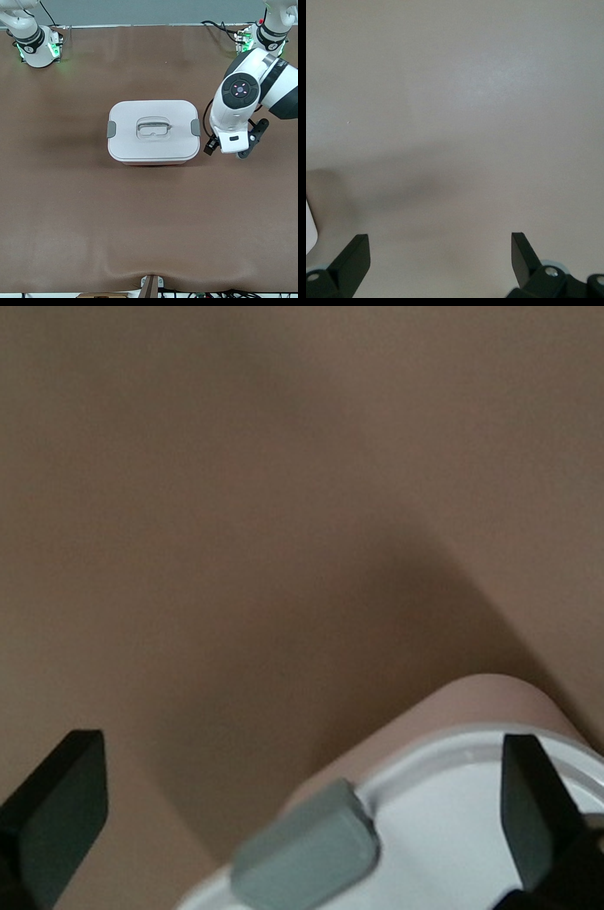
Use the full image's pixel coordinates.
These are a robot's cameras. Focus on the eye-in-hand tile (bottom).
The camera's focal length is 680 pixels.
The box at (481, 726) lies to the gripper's right.
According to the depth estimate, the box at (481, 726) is 25.7 centimetres from the camera.
